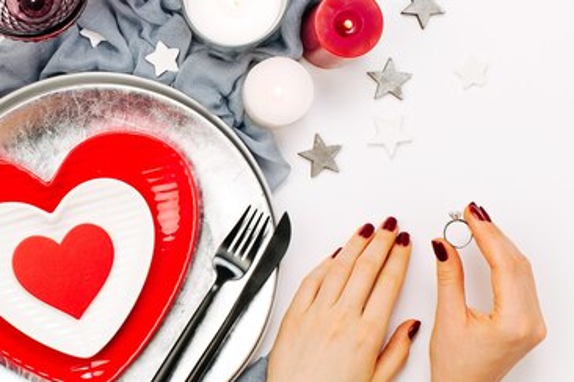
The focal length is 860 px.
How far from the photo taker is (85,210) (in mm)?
714

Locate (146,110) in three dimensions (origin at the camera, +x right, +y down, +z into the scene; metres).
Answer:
(-0.13, -0.07, 0.76)

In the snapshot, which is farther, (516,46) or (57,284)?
(516,46)

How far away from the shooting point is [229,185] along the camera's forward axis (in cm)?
76

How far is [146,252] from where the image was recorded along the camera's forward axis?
721 mm

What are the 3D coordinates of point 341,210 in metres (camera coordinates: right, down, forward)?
(0.05, 0.02, 0.80)

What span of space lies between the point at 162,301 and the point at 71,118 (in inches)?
7.2

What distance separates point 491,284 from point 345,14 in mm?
272

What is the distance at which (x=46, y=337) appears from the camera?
2.35 ft

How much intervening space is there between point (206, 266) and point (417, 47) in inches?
11.2

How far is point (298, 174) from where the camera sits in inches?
31.4

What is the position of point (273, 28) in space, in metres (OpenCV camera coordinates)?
(-0.01, -0.14, 0.73)

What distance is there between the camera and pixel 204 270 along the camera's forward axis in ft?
2.49

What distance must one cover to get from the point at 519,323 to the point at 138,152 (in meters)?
0.36

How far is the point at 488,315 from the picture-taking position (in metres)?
0.77

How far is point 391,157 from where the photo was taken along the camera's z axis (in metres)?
0.81

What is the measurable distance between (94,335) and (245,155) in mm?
202

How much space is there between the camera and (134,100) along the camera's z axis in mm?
758
